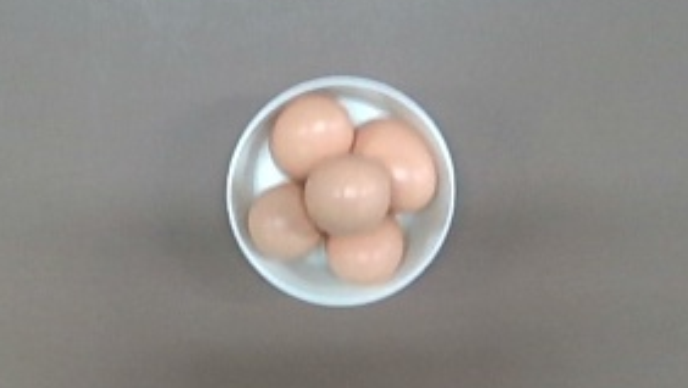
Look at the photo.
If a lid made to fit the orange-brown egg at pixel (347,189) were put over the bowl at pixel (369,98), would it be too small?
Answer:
yes
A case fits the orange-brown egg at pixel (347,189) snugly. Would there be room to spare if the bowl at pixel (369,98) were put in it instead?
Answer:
no
